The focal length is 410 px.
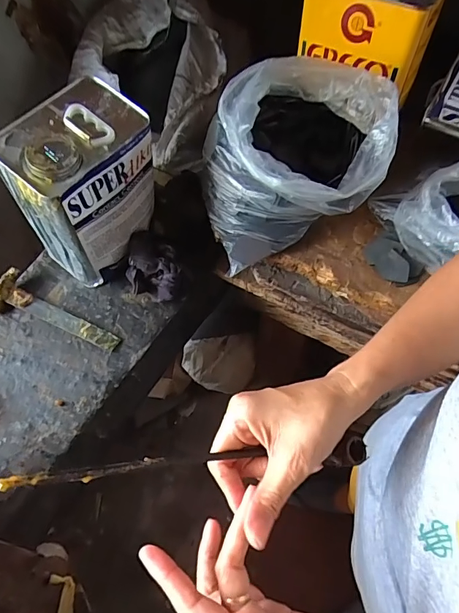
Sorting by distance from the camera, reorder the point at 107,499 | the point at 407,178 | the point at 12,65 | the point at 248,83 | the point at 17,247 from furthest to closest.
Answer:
the point at 107,499 → the point at 17,247 → the point at 12,65 → the point at 407,178 → the point at 248,83

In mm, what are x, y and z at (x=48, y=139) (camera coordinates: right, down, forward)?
(-198, -183, 449)

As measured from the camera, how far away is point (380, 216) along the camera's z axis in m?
0.58

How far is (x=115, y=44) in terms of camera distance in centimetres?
85.3

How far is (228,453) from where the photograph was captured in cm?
28.7

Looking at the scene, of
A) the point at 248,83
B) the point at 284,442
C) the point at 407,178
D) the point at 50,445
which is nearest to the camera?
the point at 284,442

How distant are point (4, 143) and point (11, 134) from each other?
0.02 m

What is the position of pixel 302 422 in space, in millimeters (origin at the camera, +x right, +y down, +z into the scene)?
(50, 78, 277)

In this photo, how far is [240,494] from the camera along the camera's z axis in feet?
0.95

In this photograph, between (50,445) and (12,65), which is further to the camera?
(12,65)

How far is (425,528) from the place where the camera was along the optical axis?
267mm

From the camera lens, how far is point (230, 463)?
0.29 m

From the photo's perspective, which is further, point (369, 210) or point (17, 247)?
point (17, 247)

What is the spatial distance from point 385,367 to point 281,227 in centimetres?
28.1

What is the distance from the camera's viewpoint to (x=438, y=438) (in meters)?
0.26

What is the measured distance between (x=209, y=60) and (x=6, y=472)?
892mm

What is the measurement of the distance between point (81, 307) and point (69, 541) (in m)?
0.90

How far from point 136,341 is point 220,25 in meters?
0.99

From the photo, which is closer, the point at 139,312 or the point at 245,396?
the point at 245,396

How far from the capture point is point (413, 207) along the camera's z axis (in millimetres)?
530

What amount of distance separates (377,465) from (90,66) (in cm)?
84.8

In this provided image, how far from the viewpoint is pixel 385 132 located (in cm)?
46.3

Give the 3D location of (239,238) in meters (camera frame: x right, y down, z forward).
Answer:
(0.013, -0.090, 0.548)
